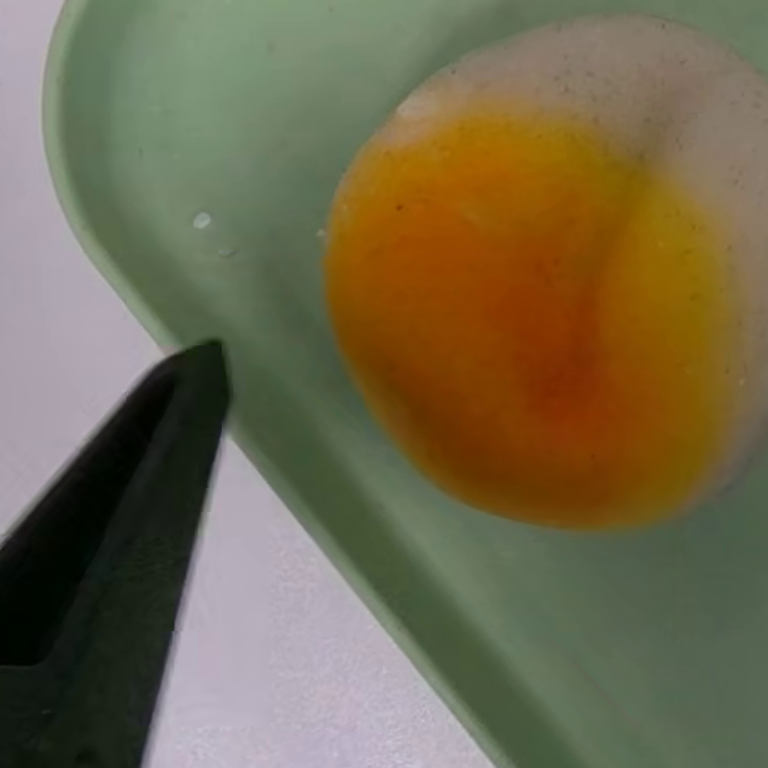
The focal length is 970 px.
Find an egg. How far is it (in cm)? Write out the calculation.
Position in the image: (582, 258)
Opposite edges: (497, 44), (674, 515)
Apparent span = sqrt((674 - 497)^2 + (515 - 44)^2) = 503 px
True span ≈ 6.1 cm
Depth = focal length * true span / apparent span = 970 * 6.1 / 503 = 11.8 cm
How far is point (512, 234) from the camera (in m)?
0.111
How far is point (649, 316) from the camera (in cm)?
10.9
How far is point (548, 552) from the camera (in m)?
0.155
